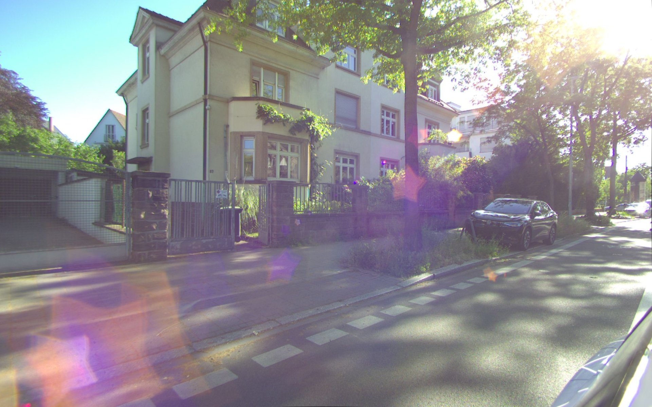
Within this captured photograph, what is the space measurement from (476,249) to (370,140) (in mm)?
11681

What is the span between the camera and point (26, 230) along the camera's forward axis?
11.6 metres

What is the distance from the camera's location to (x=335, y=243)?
9.98 m

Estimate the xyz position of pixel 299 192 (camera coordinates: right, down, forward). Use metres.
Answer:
(-0.97, -0.29, 14.66)

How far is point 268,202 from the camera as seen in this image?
9363 mm

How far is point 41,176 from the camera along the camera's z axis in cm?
1862

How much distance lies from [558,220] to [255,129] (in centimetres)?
1389

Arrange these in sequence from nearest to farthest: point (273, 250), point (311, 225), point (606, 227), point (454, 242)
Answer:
point (273, 250)
point (454, 242)
point (311, 225)
point (606, 227)

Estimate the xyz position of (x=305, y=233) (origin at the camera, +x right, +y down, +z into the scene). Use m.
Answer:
(-0.47, 0.97, 9.90)

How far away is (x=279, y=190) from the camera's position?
30.5 ft

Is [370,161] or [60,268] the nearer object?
[60,268]

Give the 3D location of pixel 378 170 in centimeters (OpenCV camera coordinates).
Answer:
(341, -171, 2039)

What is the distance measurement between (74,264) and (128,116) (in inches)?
725

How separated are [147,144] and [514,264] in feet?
52.5

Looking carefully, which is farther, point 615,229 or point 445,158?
point 445,158

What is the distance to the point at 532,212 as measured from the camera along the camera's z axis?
11.1 metres

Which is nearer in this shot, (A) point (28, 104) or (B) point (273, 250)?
(B) point (273, 250)

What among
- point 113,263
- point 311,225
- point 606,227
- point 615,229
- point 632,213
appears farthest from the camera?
point 632,213

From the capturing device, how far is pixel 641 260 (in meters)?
8.71

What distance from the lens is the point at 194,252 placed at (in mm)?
8157

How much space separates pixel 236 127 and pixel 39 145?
70.3 feet

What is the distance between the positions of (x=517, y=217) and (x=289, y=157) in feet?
28.8

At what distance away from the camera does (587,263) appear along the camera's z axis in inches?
324
